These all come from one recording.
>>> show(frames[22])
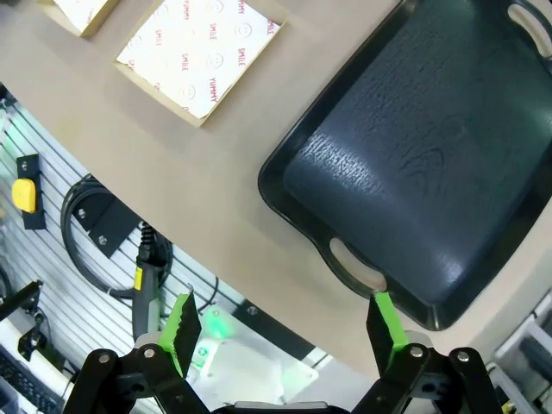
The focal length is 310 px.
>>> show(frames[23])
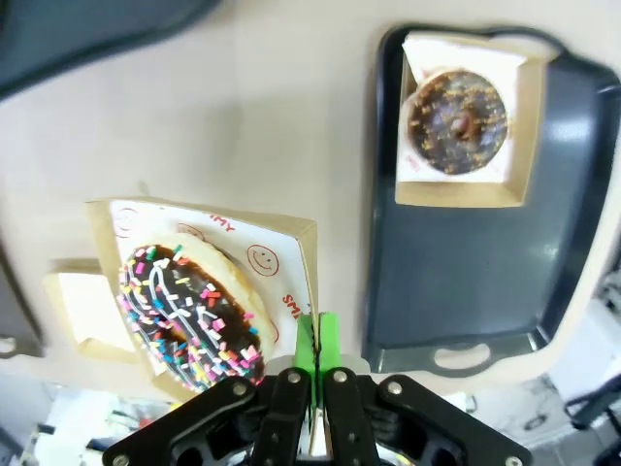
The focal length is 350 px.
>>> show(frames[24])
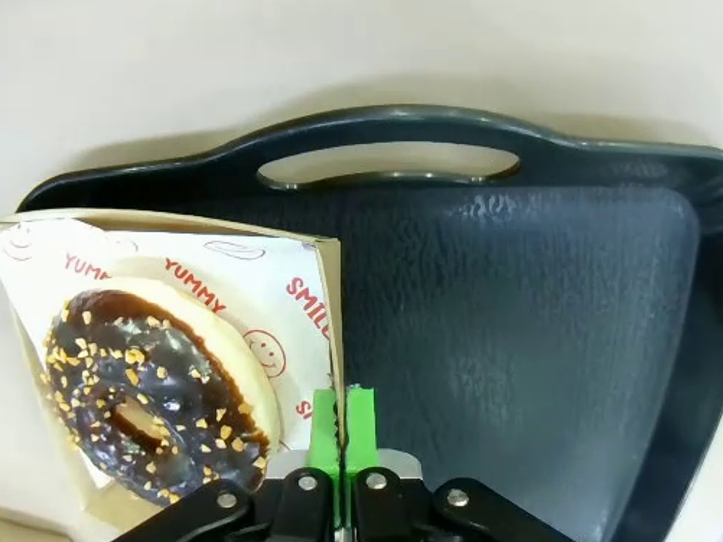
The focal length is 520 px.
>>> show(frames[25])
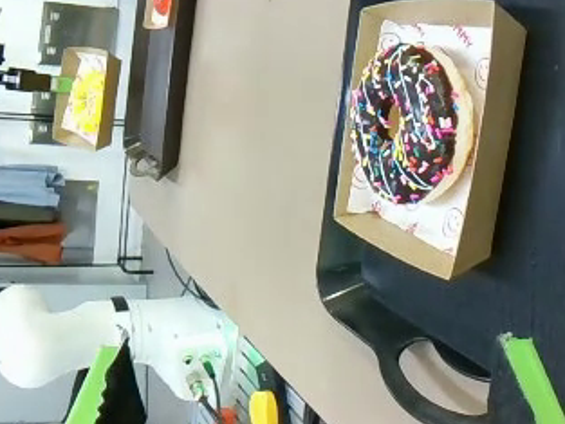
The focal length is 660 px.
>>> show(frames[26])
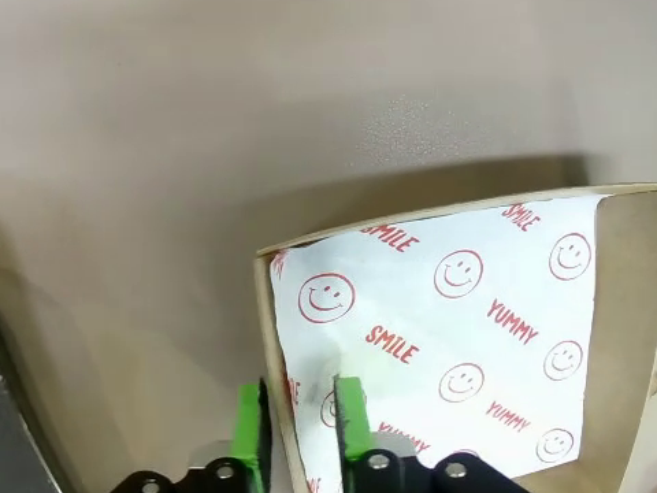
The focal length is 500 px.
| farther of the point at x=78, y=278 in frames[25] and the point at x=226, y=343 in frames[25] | The point at x=78, y=278 in frames[25]. |
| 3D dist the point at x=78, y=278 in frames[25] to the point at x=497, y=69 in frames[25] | 4605 millimetres. |
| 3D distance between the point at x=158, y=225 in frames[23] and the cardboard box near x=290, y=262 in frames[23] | 63 millimetres. |
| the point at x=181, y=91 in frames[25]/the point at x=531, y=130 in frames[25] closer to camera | The point at x=531, y=130 in frames[25]. |
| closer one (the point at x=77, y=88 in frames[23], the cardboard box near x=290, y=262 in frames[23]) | The cardboard box near x=290, y=262 in frames[23]. |
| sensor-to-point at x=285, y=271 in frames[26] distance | 150 millimetres. |
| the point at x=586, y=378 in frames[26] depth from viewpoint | 187 millimetres. |
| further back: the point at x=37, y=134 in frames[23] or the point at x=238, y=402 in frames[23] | The point at x=37, y=134 in frames[23]. |
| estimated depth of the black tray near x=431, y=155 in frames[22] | 301 millimetres. |
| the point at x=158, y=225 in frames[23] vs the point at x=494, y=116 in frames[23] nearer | The point at x=158, y=225 in frames[23]. |
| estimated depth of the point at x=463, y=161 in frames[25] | 324 millimetres. |
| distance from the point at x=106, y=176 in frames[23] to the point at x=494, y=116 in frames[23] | 370 millimetres. |
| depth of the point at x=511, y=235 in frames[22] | 304 millimetres. |
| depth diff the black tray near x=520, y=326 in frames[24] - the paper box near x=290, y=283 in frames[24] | 60 millimetres. |
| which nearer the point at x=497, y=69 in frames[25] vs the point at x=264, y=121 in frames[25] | The point at x=497, y=69 in frames[25]. |
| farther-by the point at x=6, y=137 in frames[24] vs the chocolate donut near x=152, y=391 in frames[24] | 36 millimetres. |
